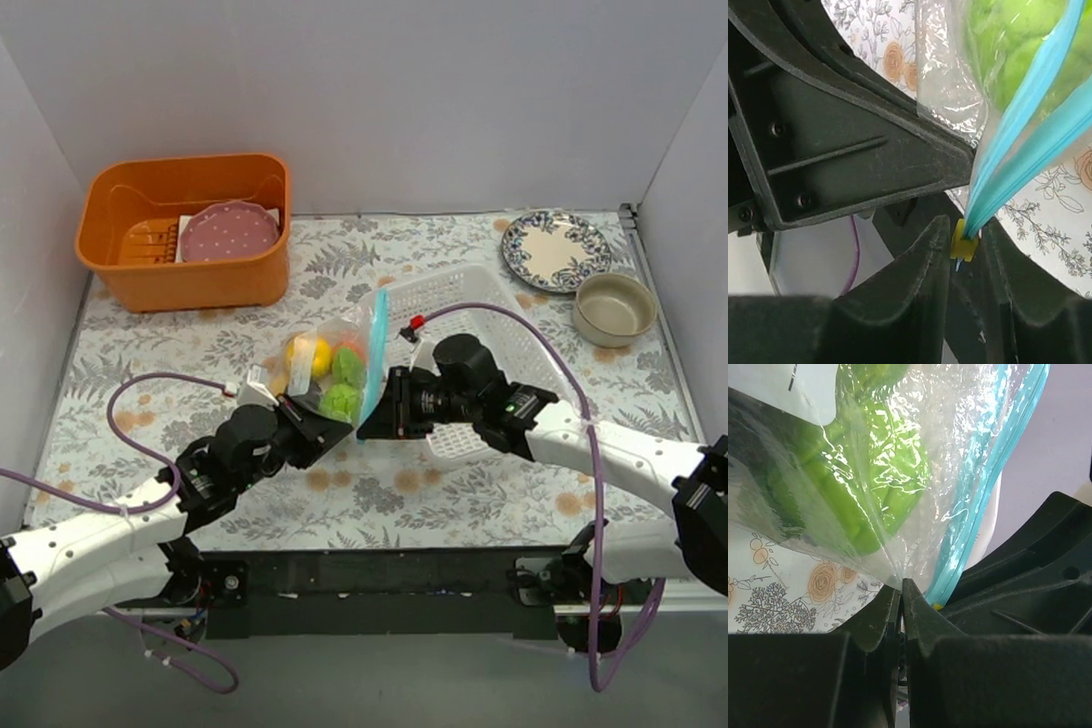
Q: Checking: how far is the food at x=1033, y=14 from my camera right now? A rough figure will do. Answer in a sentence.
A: The z-distance from the camera to the food at x=1033, y=14 is 5 inches.
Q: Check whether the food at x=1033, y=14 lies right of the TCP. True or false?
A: True.
